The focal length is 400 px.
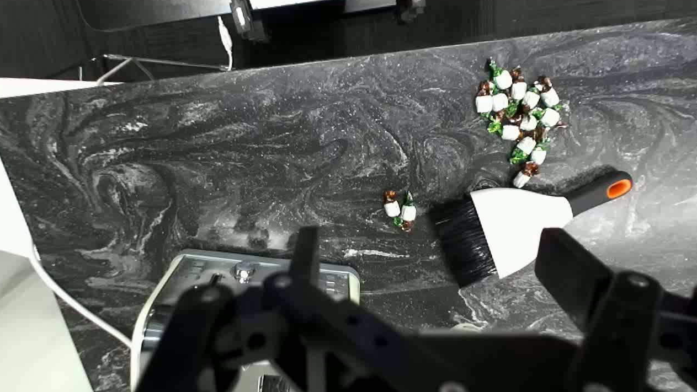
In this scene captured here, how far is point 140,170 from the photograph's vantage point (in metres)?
0.554

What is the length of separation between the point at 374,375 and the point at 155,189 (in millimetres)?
559

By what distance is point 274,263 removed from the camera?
0.583 meters

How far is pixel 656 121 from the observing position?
1.891ft

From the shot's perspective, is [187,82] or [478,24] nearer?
[187,82]

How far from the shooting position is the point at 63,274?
1.951 ft

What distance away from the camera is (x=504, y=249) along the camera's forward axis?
61.4cm

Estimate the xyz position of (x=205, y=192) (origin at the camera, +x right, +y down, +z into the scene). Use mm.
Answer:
(-200, -5, 568)

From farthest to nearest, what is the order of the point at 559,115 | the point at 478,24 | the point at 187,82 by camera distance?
1. the point at 478,24
2. the point at 559,115
3. the point at 187,82

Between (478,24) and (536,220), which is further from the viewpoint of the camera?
(478,24)

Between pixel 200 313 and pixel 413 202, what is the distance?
1.685ft

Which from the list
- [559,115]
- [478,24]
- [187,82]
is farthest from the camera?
[478,24]

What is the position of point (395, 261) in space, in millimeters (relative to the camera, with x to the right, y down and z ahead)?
(73, 101, 624)

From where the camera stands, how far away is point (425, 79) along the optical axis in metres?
0.540

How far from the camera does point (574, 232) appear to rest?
24.86 inches

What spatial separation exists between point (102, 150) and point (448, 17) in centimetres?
114.7

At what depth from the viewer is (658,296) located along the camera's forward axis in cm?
10.8

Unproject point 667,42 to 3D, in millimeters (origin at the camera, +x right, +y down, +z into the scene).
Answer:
(427, -207, 542)

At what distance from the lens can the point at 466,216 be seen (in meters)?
0.595

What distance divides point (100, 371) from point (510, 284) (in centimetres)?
67.8

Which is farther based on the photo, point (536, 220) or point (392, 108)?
point (536, 220)

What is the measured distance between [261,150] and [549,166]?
1.360ft

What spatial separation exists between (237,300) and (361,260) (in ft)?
1.689
